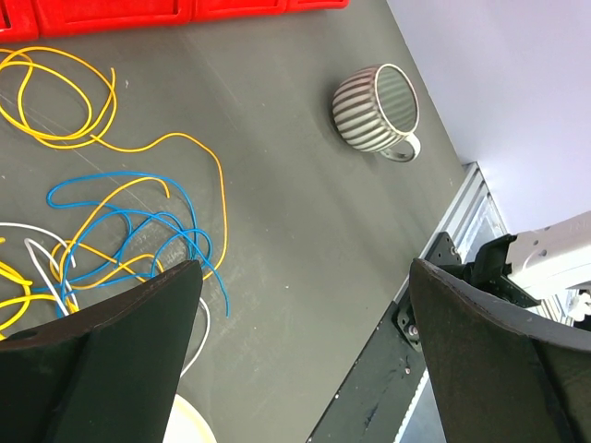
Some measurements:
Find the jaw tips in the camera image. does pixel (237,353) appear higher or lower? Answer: lower
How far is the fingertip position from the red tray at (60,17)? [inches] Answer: 9.7 inches
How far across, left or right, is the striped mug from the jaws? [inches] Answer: right 3.1 inches
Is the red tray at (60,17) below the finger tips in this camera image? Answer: no
